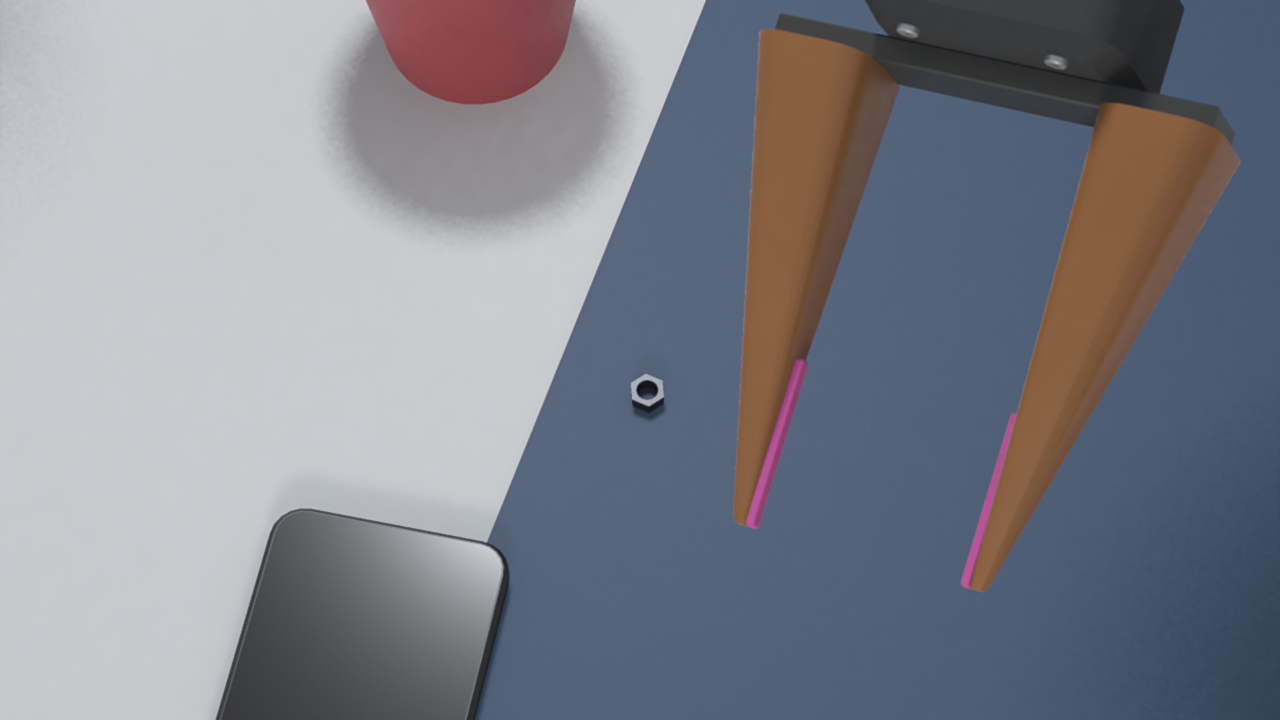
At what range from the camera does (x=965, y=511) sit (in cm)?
100.2

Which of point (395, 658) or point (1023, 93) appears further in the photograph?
point (395, 658)

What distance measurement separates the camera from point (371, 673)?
971mm

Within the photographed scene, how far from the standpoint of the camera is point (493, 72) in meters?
1.051

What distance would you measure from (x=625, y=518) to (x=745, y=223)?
10.8 centimetres

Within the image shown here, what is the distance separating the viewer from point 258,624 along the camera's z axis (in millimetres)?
979

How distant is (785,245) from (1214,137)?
9.6 cm

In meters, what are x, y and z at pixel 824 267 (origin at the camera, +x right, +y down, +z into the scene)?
(0.041, -0.020, 0.738)

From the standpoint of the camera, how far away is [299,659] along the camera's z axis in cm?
97.3

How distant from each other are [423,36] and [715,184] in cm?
10.4

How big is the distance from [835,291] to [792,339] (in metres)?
0.308

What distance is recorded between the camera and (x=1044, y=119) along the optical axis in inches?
41.99

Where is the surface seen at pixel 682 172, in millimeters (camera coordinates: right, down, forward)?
(13, -59, 1059)

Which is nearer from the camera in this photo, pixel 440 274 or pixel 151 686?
pixel 151 686

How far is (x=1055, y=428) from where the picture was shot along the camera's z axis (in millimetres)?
707

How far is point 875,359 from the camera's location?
102.7cm

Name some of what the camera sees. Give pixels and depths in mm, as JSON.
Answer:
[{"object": "nut", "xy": [647, 383], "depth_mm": 1020}]

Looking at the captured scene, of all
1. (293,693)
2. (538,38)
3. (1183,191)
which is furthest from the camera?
(538,38)
